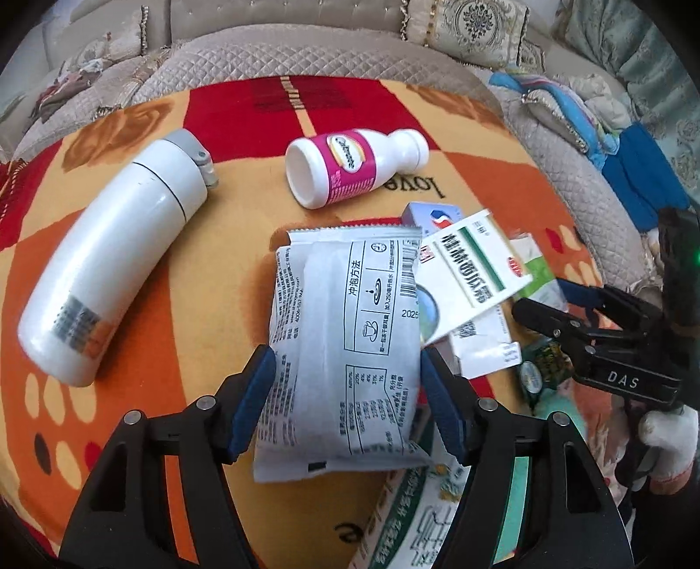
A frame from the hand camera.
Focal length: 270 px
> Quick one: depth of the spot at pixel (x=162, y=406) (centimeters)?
About 11.8 cm from the camera.
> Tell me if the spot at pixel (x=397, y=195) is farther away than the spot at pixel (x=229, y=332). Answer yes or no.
Yes
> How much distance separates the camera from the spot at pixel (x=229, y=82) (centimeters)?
The depth is 25.8 cm.
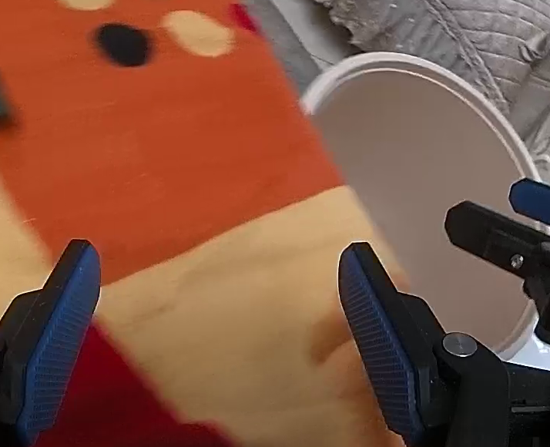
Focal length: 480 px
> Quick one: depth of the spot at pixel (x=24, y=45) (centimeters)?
About 19.6 cm from the camera.
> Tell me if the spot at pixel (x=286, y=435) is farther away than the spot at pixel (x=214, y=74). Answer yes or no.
No
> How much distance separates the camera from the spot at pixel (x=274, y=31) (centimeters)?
The depth is 96.3 cm.
